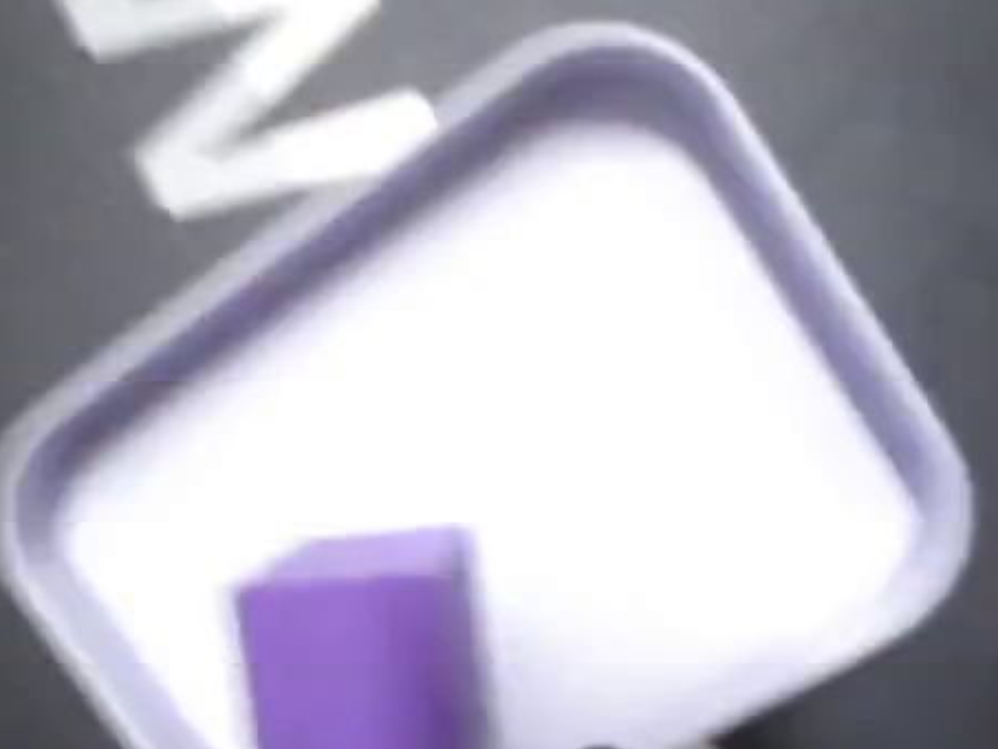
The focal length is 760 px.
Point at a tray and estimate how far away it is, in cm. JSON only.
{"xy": [578, 340], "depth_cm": 11.2}
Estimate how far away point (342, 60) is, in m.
0.106
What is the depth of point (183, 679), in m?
0.122
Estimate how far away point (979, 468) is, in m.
0.107
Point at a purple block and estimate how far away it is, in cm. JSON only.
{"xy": [358, 626], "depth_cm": 8.5}
